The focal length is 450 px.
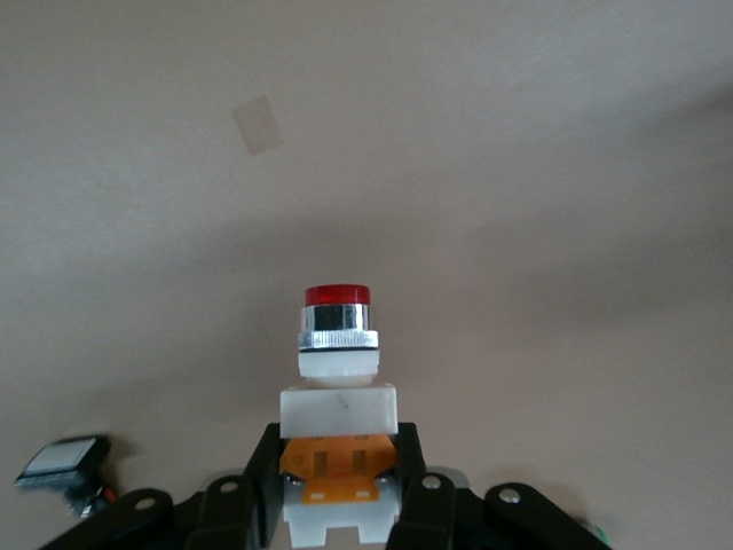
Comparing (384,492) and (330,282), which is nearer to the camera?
(384,492)

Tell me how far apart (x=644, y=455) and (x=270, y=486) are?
287 millimetres

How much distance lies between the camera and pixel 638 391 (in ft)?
0.962

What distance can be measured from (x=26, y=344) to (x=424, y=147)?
1.015 feet

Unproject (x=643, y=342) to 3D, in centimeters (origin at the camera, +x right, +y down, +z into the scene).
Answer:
(17.6, 4.0, 28.4)

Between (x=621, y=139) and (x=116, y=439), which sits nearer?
(x=621, y=139)

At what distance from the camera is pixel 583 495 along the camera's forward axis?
31.8 centimetres

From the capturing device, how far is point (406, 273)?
0.925 feet

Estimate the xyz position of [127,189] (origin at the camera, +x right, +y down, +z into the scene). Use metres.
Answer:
(-0.154, -0.057, 0.279)

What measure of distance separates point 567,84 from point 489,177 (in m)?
0.065

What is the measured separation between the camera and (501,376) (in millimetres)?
297

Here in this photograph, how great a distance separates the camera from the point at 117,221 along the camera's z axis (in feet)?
0.937

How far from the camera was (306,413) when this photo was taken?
0.472 ft

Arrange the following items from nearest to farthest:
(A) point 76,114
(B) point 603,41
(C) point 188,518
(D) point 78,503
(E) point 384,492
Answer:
(C) point 188,518 < (E) point 384,492 < (B) point 603,41 < (A) point 76,114 < (D) point 78,503

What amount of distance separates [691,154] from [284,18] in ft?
0.797

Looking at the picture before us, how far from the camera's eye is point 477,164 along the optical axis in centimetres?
26.1

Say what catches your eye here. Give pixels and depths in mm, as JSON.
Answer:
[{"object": "red button", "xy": [338, 378], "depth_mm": 147}, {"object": "red cap", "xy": [337, 296], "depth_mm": 150}, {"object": "white cap", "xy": [63, 458], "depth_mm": 316}]

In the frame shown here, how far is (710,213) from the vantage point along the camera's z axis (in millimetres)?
259
